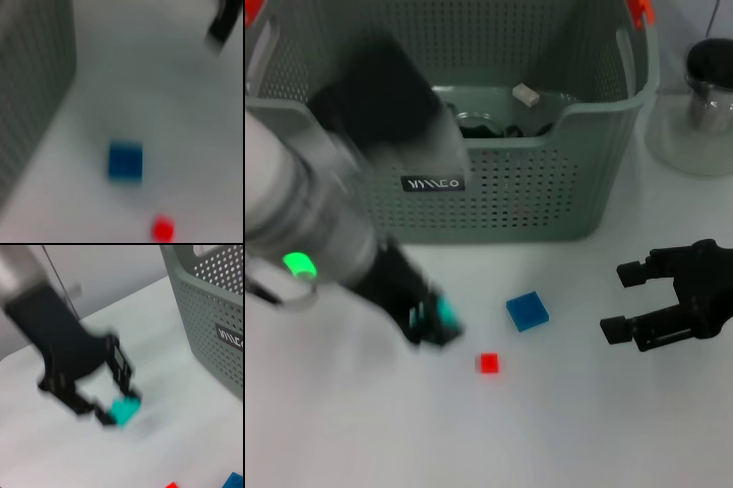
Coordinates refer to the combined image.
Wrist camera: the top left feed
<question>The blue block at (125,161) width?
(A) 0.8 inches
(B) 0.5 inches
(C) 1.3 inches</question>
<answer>(C)</answer>
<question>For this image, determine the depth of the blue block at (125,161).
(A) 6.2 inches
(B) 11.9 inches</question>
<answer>(B)</answer>
